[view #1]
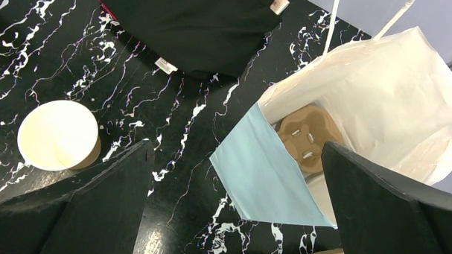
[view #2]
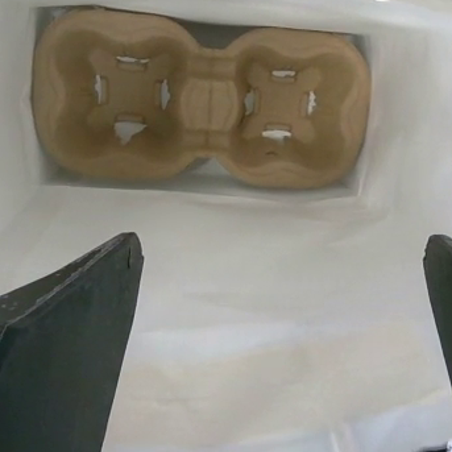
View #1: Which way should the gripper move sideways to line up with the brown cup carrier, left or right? right
